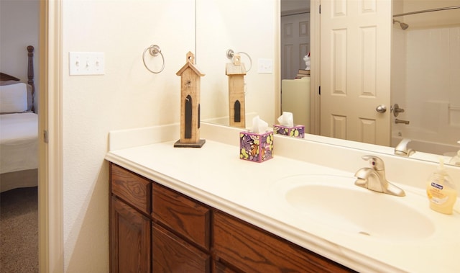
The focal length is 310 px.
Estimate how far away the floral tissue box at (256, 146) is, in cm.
128.0
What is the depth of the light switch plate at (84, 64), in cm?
137.7
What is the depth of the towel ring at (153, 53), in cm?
159.8
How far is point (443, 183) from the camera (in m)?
0.79
